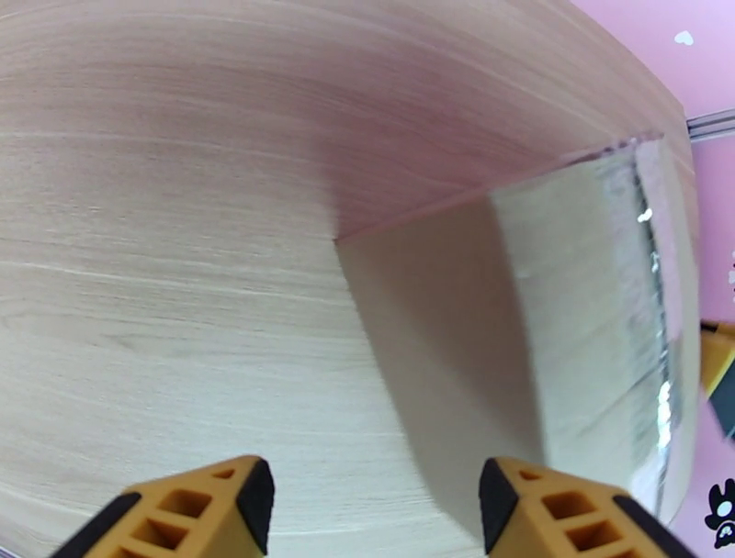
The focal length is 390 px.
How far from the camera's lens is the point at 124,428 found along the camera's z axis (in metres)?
0.197

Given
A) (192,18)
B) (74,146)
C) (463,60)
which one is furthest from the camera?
(463,60)

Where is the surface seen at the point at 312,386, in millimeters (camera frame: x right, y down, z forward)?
(-39, 65, 243)

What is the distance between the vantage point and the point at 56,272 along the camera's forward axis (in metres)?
0.180

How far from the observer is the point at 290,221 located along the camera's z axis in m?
0.236

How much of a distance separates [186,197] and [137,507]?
0.197 meters

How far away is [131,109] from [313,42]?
0.138 meters

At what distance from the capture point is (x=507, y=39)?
0.301 m

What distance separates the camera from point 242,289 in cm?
22.6

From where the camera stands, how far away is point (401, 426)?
26.2cm

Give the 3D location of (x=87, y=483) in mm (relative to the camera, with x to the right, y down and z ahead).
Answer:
(-204, 140, 183)

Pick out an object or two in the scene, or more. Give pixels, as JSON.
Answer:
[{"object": "box", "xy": [551, 312]}]

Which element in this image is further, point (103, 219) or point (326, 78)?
point (326, 78)

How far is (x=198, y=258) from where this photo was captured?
216mm

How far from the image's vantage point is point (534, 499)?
65 millimetres

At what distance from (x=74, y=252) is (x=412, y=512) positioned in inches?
12.30

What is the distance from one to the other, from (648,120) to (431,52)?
1.221 ft

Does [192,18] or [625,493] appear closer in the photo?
[625,493]
